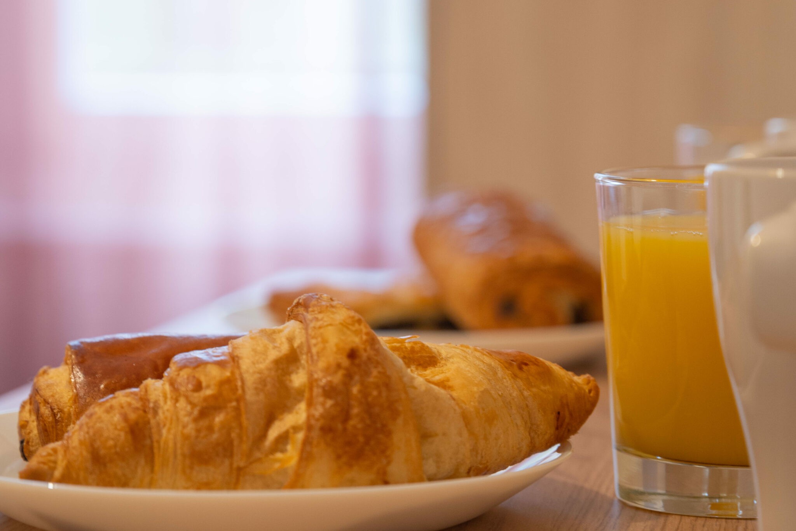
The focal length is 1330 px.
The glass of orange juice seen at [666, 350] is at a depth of 14 in.
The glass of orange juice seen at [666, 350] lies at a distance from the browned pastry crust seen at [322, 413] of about 4 in.
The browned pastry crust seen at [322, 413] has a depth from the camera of 12 in.
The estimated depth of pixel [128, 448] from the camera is 12 in.
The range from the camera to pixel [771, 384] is 11 in.
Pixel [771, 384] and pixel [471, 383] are 3 in apart.
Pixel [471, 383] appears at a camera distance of 13 in.
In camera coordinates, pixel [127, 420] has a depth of 12 in.
